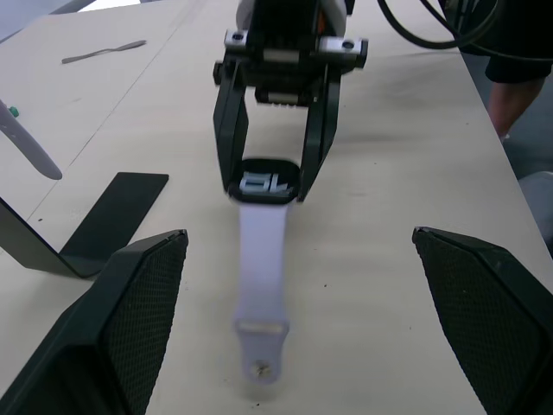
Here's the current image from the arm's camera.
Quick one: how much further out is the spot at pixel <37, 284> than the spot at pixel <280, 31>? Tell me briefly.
9.2 centimeters farther.
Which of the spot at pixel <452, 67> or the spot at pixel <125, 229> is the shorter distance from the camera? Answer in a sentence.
The spot at pixel <125, 229> is nearer.
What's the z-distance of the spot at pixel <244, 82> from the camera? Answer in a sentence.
It's roughly 18.9 centimeters from the lens.
